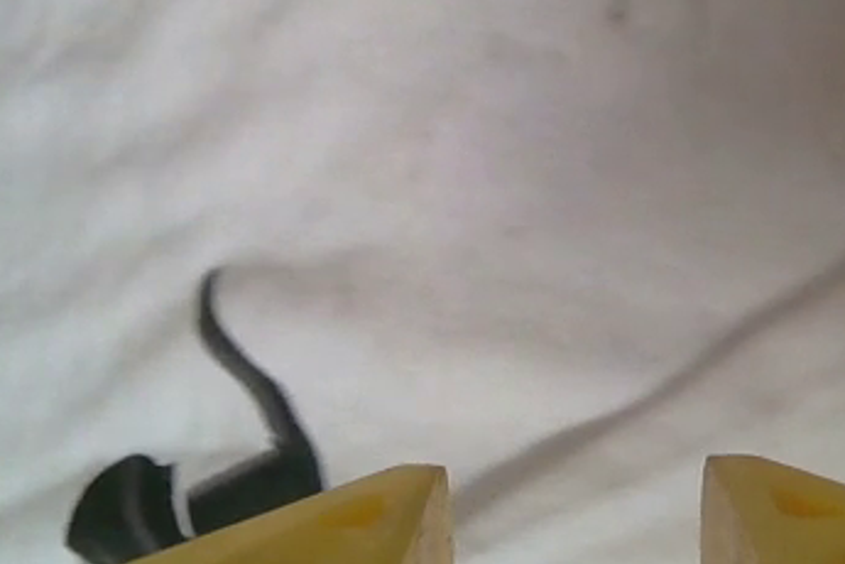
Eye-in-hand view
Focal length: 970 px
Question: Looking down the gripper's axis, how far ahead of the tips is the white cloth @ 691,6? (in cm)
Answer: 6 centimetres

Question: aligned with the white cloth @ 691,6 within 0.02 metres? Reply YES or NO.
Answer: NO

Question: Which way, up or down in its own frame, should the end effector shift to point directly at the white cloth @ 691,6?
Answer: up

